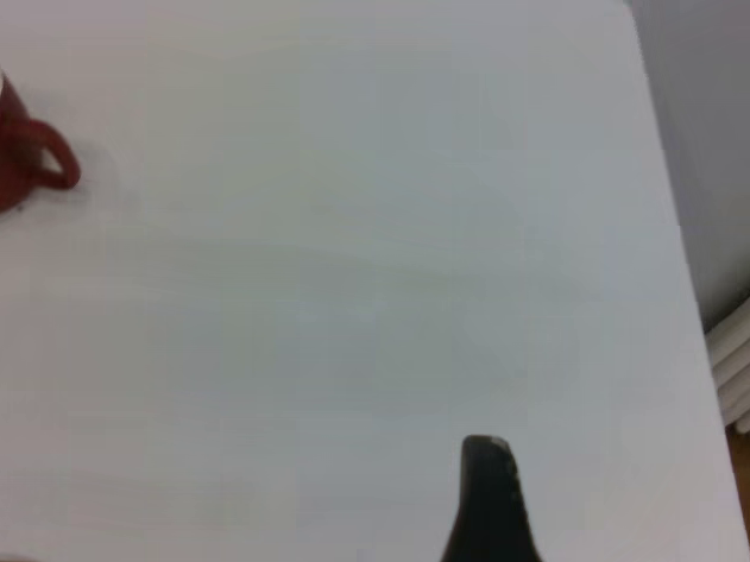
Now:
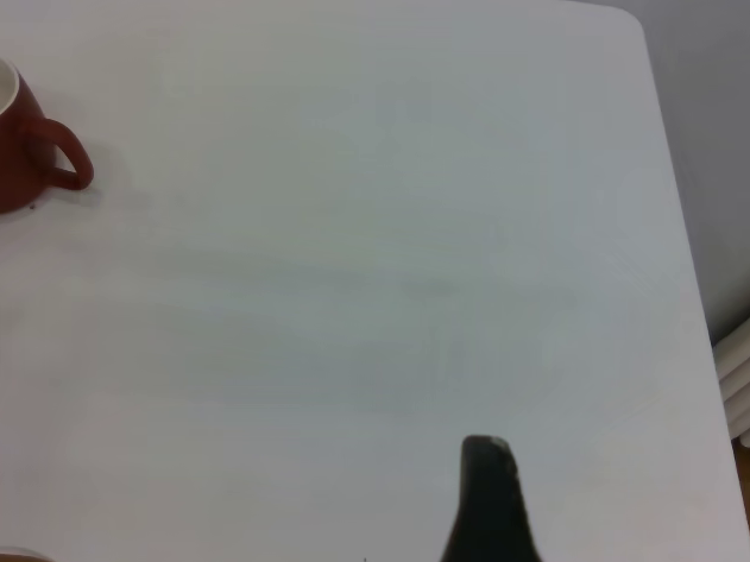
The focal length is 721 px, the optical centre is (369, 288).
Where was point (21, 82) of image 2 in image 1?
[6, 82]
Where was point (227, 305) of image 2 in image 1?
[218, 305]
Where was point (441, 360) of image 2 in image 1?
[434, 356]
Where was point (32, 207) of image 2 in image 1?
[20, 208]
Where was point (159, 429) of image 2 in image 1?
[152, 431]
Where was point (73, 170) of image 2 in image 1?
[59, 170]
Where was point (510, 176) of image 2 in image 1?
[501, 169]
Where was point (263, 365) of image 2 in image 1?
[255, 364]
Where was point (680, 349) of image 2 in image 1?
[673, 342]
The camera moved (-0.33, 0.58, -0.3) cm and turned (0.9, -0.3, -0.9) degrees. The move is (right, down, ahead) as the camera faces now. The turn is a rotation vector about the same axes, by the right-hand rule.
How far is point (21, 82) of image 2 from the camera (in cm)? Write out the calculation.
Match in image 1: (6, 82)
Lens distortion: small
Without the rotation = (6, 82) rotated by (-0.9, 0.3, 0.9) degrees = (15, 89)
Shift in y = 89 - 82 = 7 px, too small to triangulate
Depth ≈ 48.5 cm
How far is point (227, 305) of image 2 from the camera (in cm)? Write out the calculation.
Match in image 1: (218, 305)
Lens distortion: small
Without the rotation = (218, 305) rotated by (-0.9, 0.3, 0.9) degrees = (222, 314)
Shift in y = 314 - 305 = 9 px, too small to triangulate
Depth ≈ 51.7 cm
